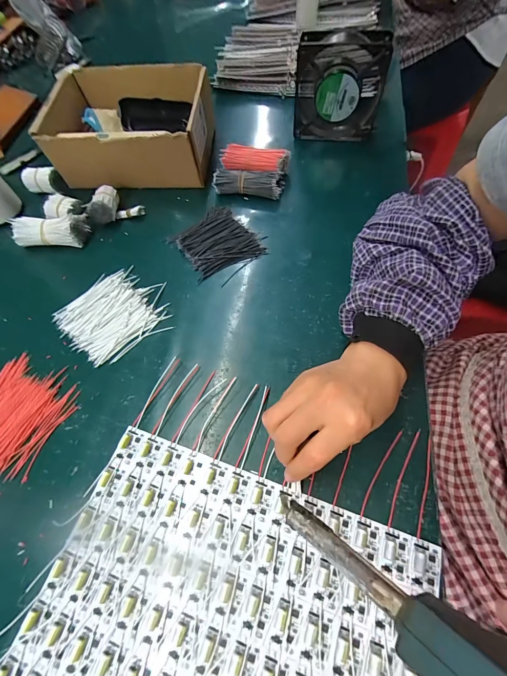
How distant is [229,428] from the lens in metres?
0.298

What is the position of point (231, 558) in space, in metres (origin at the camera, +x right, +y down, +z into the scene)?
(-0.018, 0.179, 0.245)

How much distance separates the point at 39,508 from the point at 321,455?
0.849ft

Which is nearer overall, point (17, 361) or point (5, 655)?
point (5, 655)

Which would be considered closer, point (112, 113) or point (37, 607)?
point (37, 607)

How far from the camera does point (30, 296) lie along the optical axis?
388 mm

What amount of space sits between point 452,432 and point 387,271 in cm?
17.8

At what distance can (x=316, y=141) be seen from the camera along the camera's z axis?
19.43 inches

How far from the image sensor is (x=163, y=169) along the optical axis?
439 mm

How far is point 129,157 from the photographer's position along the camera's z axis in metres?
0.423

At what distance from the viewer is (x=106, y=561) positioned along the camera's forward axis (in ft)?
0.827

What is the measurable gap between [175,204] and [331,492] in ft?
1.394

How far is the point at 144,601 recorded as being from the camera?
23.8cm

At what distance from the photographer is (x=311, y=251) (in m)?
0.390

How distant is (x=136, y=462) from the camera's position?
0.941 feet

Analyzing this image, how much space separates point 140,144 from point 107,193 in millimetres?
82

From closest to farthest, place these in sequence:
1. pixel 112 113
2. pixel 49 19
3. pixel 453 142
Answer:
pixel 112 113 < pixel 49 19 < pixel 453 142

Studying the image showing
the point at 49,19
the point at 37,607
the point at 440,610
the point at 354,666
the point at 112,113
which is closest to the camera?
the point at 440,610

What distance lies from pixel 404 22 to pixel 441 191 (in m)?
0.845

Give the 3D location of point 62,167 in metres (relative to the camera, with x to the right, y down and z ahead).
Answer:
(-0.284, -0.254, 0.450)

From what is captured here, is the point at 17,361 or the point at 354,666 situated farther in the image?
the point at 17,361

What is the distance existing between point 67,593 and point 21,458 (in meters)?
0.127

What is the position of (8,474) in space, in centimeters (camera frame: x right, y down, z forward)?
(-23.3, 13.0, 28.8)
